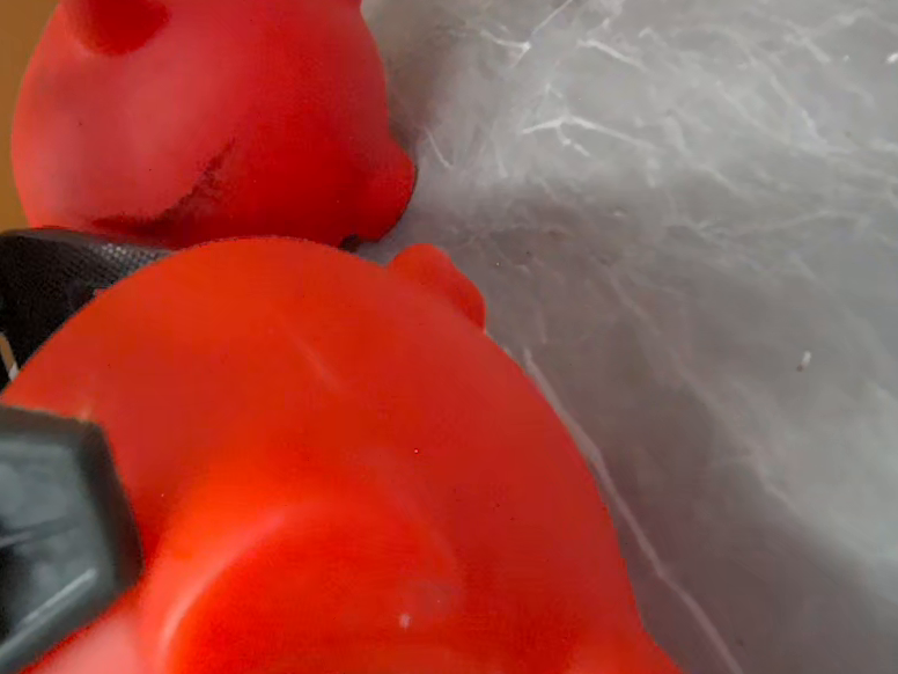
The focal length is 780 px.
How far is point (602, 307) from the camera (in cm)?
16.3
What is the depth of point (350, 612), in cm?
7.5
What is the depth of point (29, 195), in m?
0.216
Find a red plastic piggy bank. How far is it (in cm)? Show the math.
Location: (200, 123)
Edge pixels: (37, 47), (385, 99)
Size in the image = sqrt((385 - 37)^2 + (99 - 47)^2) = 352 px
Actual size ≈ 9.3 cm
Depth = focal length * actual size / size in the image = 780 * 9.3 / 352 = 20.6 cm
